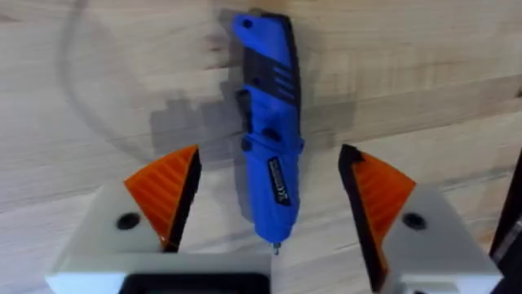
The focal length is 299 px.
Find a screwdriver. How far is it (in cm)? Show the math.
Location: (267, 122)
Edge pixels: (243, 135), (299, 131)
Span in pixels = sqrt((299 - 243)^2 + (135 - 131)^2) = 56 px
True span ≈ 4.6 cm
Distance = focal length * true span / span in pixels = 299 * 4.6 / 56 = 24.6 cm
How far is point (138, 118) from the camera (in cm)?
24.2
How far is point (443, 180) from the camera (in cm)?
37.3
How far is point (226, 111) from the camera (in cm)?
26.1
